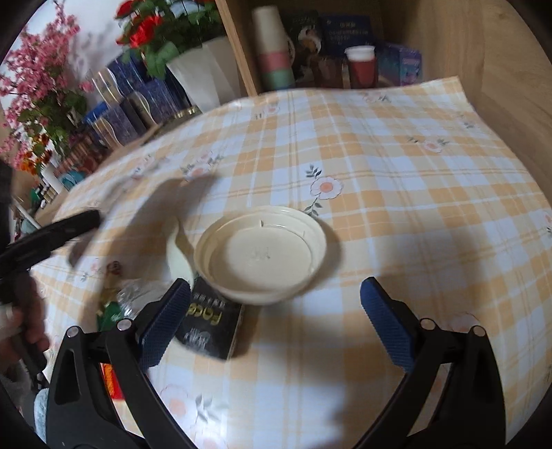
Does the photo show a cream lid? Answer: Yes.
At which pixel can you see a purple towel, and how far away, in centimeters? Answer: I'd need a view that shows the purple towel, and this one doesn't.
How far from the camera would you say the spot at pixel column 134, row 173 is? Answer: 34.7 cm.
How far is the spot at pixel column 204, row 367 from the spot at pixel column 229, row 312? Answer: 5.2 cm.
